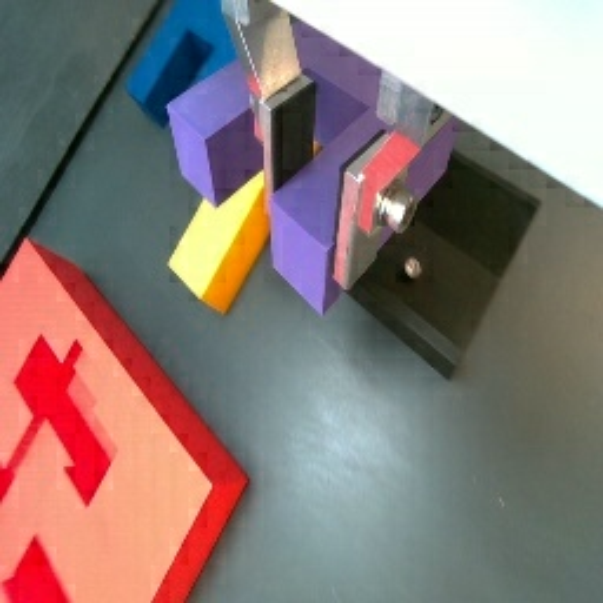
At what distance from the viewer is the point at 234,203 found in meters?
0.26

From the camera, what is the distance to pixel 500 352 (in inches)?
8.91

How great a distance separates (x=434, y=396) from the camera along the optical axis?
0.764 ft

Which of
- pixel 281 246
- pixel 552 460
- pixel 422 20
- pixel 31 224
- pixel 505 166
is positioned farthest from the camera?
pixel 31 224

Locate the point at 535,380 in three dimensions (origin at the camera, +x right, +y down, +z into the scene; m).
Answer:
(0.144, 0.034, 0.217)

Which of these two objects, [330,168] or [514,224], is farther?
[514,224]

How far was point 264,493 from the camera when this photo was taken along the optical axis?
25.2 centimetres

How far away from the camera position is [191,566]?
9.25 inches

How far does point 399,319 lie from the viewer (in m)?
0.20

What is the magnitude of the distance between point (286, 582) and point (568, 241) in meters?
0.24

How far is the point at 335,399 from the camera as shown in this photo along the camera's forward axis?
0.824 ft

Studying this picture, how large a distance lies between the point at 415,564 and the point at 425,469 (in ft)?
0.14

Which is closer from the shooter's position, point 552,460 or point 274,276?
point 552,460

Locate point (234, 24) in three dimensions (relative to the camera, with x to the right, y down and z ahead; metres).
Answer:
(-0.020, -0.071, 0.124)

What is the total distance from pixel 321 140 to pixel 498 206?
107mm

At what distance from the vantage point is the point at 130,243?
1.103 ft

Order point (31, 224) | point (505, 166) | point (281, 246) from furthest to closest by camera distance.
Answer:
point (31, 224) > point (505, 166) > point (281, 246)

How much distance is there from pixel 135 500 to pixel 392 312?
0.17 metres

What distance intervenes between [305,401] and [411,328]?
91mm

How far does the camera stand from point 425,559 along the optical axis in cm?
21.6

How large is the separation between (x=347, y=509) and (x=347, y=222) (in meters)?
0.16

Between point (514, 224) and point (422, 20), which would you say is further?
point (514, 224)

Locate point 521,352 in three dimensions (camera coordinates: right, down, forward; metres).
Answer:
(0.139, 0.022, 0.223)
